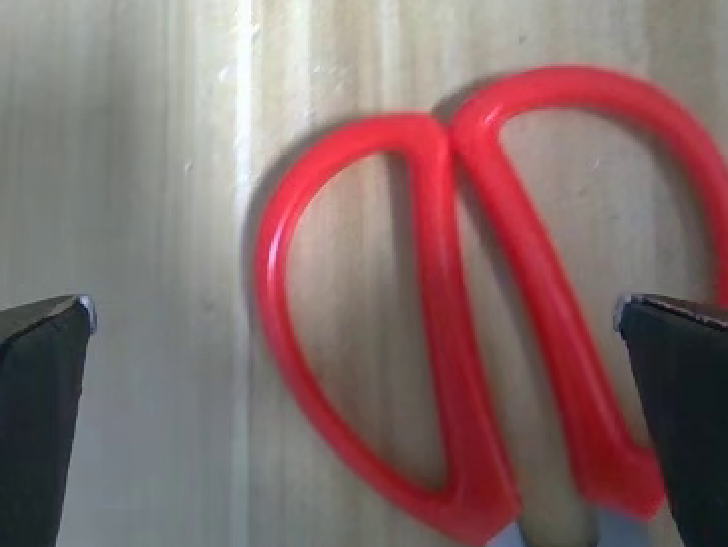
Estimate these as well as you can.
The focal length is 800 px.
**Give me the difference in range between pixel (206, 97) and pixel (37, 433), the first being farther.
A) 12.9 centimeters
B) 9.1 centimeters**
B) 9.1 centimeters

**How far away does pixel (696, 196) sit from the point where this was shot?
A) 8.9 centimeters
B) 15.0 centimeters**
B) 15.0 centimeters

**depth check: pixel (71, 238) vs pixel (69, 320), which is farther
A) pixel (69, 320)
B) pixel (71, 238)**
B) pixel (71, 238)

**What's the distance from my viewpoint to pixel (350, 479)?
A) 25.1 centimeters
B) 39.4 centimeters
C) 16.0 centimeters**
C) 16.0 centimeters

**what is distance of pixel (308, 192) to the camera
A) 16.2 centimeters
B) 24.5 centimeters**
A) 16.2 centimeters

